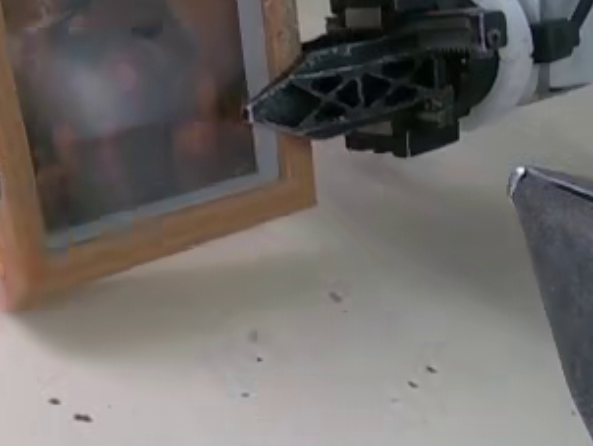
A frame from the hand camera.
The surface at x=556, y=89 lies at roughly 13 inches from the camera.
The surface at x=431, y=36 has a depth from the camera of 11 inches.
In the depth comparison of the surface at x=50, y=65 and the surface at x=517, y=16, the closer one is the surface at x=50, y=65.
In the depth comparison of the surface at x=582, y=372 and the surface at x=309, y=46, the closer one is the surface at x=582, y=372.
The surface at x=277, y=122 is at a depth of 11 inches.
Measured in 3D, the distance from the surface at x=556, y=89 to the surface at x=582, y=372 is 10 inches.
